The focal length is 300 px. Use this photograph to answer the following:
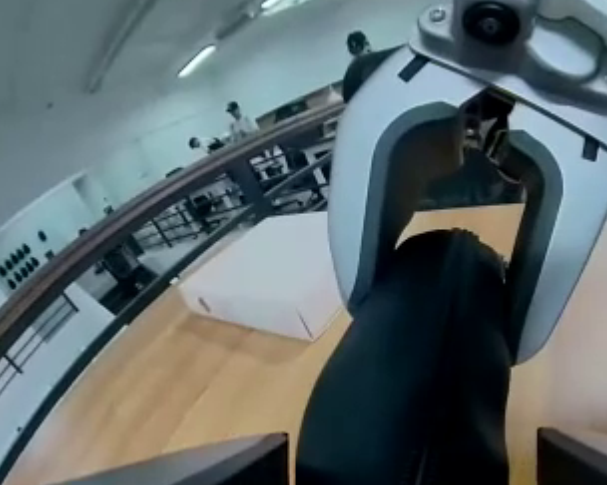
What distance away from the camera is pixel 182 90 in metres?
5.333

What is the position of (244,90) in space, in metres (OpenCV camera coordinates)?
(-1.121, -2.605, 5.350)

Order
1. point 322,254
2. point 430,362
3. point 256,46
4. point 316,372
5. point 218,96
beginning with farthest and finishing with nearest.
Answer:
point 218,96 > point 256,46 > point 322,254 > point 316,372 > point 430,362

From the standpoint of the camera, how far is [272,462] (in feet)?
0.233

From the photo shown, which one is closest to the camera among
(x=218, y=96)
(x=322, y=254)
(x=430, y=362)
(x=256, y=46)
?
(x=430, y=362)

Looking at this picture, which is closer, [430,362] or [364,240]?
[430,362]

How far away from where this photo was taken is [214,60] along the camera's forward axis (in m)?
5.299

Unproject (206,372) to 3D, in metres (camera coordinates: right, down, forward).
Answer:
(-0.138, 0.167, 0.402)

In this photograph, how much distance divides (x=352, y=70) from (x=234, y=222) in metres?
0.648

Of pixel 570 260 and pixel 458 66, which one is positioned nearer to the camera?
pixel 570 260

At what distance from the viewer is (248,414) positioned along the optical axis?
29.8 cm

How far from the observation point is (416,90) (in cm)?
12.0

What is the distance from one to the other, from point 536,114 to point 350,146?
0.081 metres

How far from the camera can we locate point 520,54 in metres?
0.093

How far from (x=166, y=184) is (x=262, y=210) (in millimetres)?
369

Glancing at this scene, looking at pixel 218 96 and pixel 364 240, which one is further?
pixel 218 96

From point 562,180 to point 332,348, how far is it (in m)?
0.284

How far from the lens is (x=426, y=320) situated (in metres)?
0.097

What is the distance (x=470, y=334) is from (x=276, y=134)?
4.136ft

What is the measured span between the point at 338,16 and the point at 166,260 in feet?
14.074

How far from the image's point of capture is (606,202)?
0.265 feet

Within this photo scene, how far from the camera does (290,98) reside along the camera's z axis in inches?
198.06

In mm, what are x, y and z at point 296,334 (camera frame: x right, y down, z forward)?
(-12, 108, 358)
